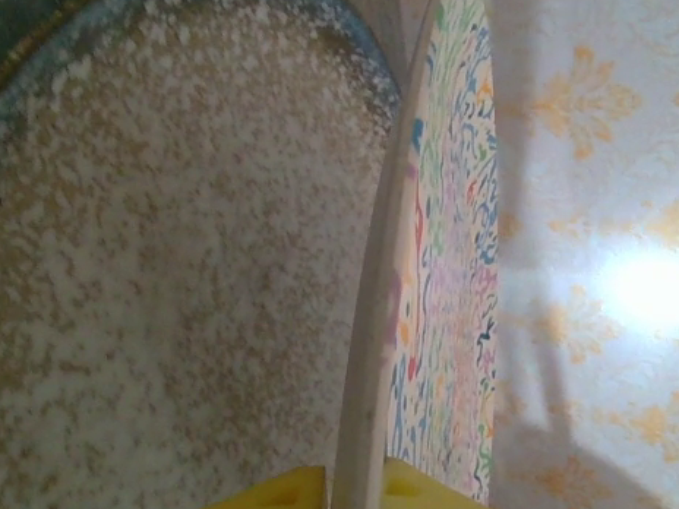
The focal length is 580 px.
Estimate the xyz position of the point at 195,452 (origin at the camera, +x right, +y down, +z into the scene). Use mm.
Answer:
(-47, 64, 183)

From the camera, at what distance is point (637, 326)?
354 millimetres

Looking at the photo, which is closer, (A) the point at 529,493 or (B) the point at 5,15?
(B) the point at 5,15

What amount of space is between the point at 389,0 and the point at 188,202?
0.197m

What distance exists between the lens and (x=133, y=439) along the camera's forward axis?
0.161 metres

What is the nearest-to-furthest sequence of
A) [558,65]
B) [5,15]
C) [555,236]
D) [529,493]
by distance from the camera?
[5,15] < [558,65] < [555,236] < [529,493]

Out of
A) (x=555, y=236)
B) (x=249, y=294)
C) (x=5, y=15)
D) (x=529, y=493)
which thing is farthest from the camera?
(x=529, y=493)

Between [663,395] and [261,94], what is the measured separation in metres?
0.322

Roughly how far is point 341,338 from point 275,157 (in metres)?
0.094

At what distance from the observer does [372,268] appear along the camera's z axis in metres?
0.081

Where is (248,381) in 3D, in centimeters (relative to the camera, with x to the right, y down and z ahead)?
(-3.3, 4.6, 20.9)

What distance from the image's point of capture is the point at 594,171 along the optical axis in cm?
32.7

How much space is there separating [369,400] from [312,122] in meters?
0.176

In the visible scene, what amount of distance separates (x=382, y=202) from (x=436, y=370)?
8.3 cm

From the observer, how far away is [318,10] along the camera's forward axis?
218 mm

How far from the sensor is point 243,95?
0.197m

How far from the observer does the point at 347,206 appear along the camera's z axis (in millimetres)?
261

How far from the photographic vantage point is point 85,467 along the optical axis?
5.75 inches

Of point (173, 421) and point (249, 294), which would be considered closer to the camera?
point (173, 421)

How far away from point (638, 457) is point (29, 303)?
403 millimetres

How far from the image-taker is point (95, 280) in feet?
0.488

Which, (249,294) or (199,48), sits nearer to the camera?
(199,48)

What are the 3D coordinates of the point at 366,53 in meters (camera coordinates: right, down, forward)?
(0.012, -0.087, 0.252)
